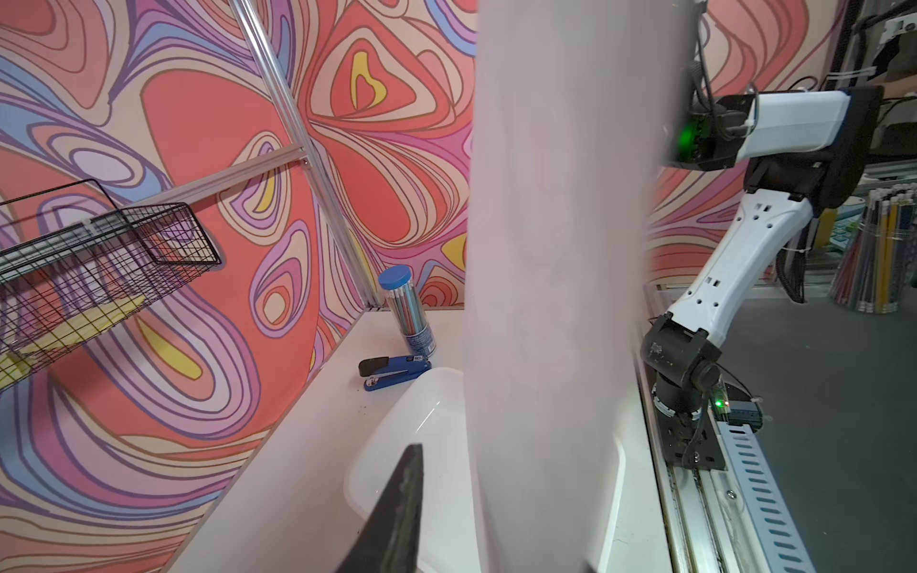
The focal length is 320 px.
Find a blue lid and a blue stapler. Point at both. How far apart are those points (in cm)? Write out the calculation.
Blue lid: at (396, 275), depth ≈ 66.1 cm
Blue stapler: at (383, 371), depth ≈ 69.4 cm
Gap across the image ≈ 19.6 cm
Depth gap = 69.4 - 66.1 = 3.3 cm
Straight-line distance = √(gap across the image² + depth gap²) = √(19.6² + 3.3²) = 19.9 cm
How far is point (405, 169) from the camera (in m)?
0.78
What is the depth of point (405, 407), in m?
0.56
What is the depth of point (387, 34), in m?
0.63
